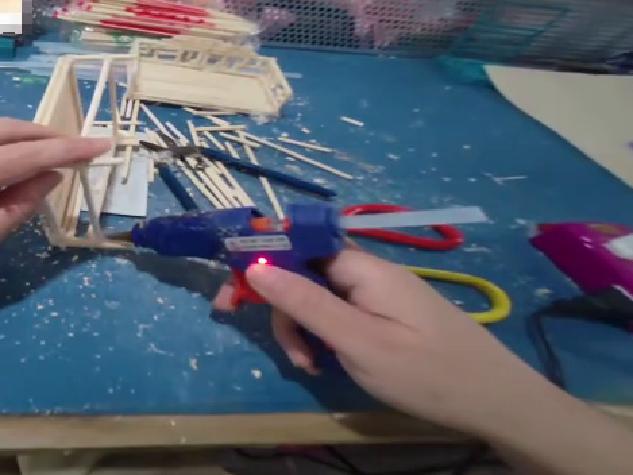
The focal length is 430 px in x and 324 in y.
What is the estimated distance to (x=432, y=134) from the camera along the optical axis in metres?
0.572

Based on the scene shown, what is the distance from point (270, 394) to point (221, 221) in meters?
0.123

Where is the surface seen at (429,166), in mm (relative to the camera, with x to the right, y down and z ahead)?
(95, -91, 512)

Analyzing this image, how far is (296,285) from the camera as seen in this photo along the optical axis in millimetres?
214

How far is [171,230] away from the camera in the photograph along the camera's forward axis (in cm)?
22.2

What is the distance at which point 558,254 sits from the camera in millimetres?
446

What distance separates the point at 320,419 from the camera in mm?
267

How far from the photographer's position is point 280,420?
0.834ft

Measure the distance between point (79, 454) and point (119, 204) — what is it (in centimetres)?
24.1

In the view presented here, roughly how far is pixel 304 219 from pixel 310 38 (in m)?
0.562

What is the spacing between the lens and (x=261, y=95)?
47.4cm

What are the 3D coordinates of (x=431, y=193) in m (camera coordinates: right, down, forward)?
(0.089, -0.054, 0.478)

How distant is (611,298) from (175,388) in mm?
299

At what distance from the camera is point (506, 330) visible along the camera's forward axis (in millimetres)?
380

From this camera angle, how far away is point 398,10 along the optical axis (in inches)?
27.43

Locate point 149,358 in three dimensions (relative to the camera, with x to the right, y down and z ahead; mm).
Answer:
(-79, 88, 233)
